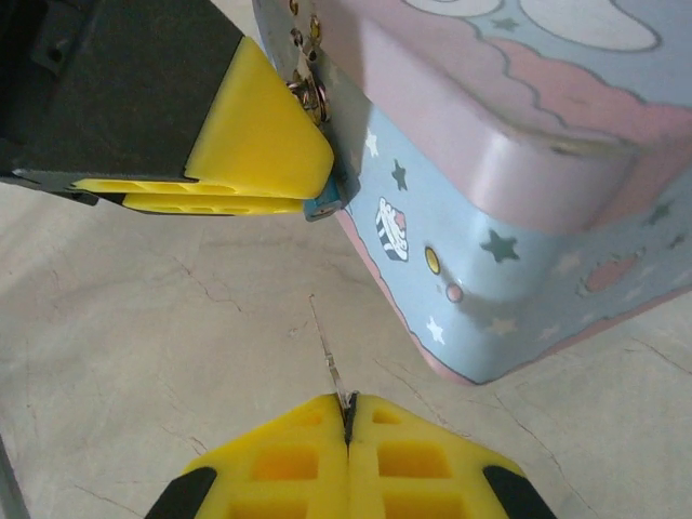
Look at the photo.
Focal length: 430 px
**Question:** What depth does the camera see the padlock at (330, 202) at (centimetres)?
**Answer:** 12.5 centimetres

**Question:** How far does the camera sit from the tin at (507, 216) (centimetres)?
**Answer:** 6.8 centimetres

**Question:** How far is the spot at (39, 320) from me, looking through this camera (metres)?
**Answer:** 0.298 metres

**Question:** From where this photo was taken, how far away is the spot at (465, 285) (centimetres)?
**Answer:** 8.4 centimetres

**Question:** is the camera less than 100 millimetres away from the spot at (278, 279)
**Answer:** nope

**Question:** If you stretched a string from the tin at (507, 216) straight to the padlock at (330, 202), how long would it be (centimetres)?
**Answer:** 6.5 centimetres

